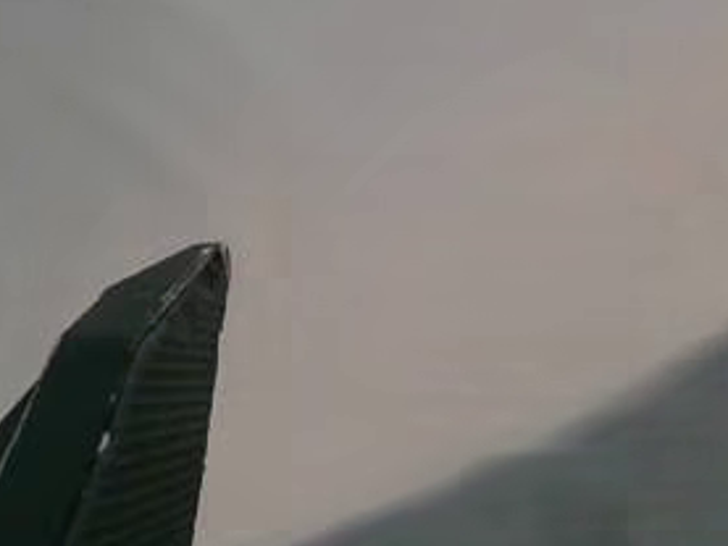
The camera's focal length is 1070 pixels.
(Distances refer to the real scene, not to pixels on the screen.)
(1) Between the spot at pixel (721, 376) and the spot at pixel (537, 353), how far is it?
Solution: Approx. 6.7 cm
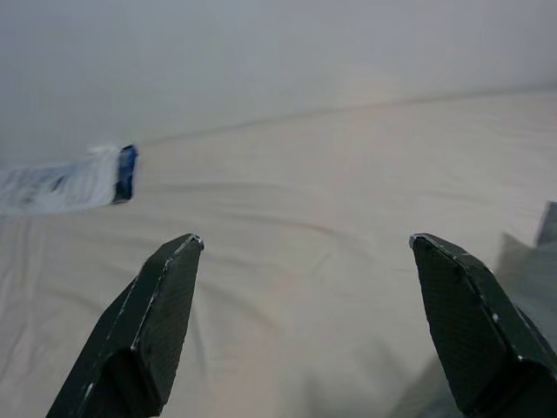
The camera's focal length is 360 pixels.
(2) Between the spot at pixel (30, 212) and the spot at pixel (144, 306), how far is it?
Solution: Approx. 76.8 cm
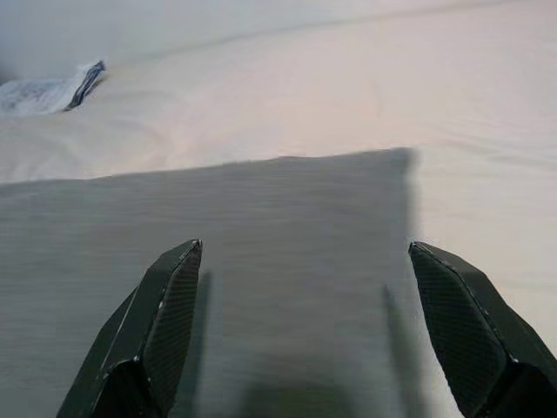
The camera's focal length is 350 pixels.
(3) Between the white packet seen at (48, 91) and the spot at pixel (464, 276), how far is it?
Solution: Approx. 98.9 cm
